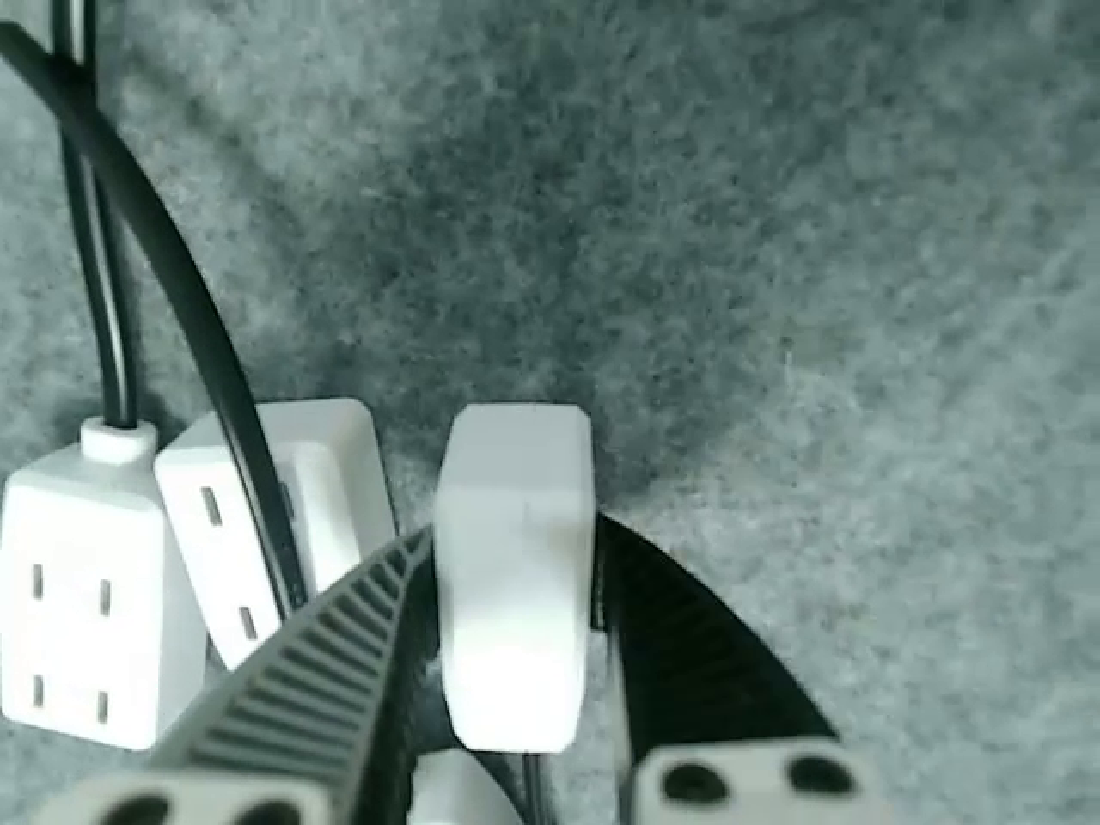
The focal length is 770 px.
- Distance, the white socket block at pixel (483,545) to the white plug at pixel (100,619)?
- It's about 2.8 in.
